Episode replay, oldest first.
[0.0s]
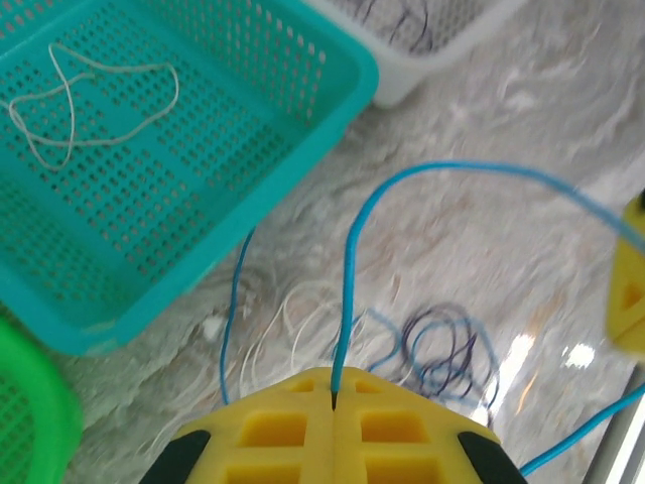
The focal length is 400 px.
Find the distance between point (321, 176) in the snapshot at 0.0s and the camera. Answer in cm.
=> 35.4 cm
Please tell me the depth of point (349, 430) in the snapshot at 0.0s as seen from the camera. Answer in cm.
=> 6.3 cm
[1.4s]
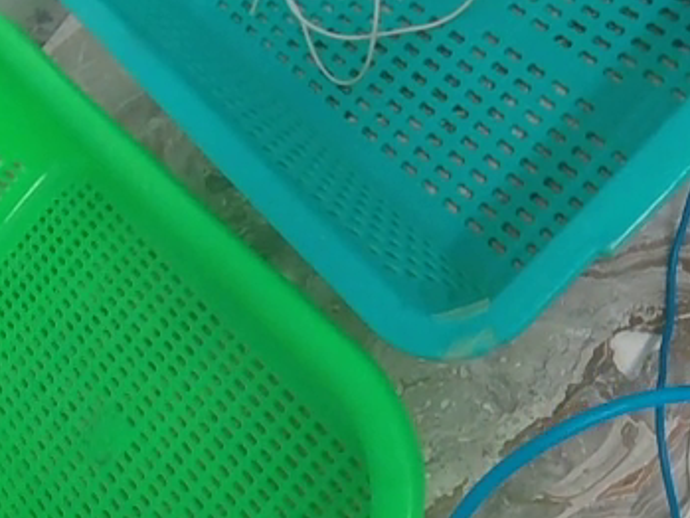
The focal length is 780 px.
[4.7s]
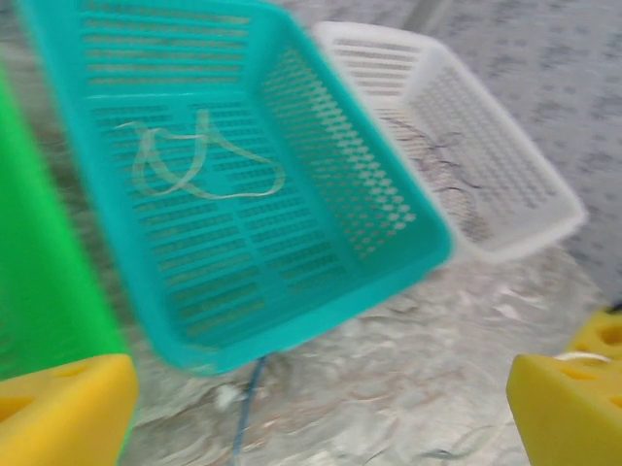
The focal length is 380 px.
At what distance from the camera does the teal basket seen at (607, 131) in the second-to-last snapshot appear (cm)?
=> 33.0 cm
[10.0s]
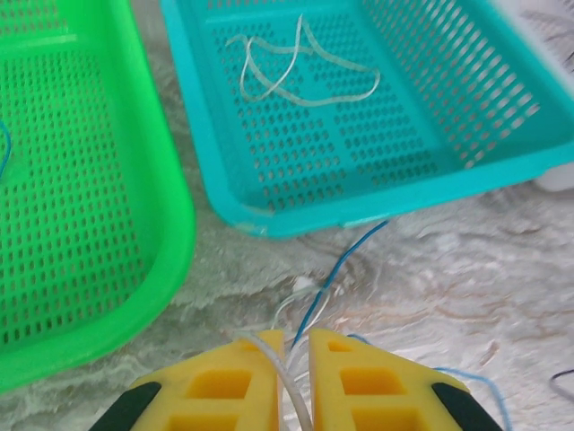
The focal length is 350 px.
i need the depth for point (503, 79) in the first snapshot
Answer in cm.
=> 40.3 cm
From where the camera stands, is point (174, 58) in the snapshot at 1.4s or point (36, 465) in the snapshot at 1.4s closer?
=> point (174, 58) in the snapshot at 1.4s
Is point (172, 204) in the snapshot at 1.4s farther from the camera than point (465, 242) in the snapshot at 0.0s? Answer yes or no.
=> no
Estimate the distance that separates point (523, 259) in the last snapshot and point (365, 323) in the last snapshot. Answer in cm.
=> 15.6 cm
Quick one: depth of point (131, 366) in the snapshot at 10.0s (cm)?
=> 23.8 cm
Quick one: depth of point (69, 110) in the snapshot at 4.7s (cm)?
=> 24.1 cm
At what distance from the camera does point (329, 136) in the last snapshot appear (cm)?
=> 33.8 cm
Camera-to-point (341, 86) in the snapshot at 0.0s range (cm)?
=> 28.7 cm
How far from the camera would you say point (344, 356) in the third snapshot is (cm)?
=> 35.0 cm
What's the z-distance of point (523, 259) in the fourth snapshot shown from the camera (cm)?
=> 30.3 cm
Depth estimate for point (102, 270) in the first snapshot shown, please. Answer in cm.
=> 30.0 cm
